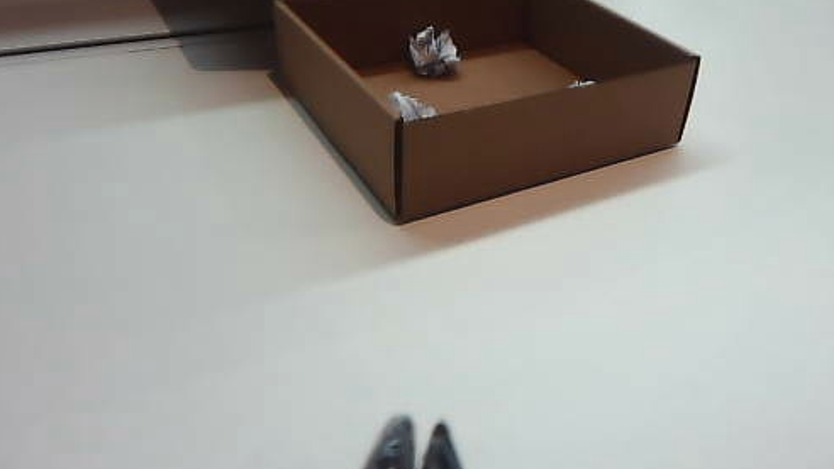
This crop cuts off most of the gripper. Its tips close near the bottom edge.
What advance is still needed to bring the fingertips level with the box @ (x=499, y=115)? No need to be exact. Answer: About 30 centimetres.
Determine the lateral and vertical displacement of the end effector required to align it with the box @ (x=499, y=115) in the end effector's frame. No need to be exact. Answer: Right by 1 centimetre / down by 10 centimetres.
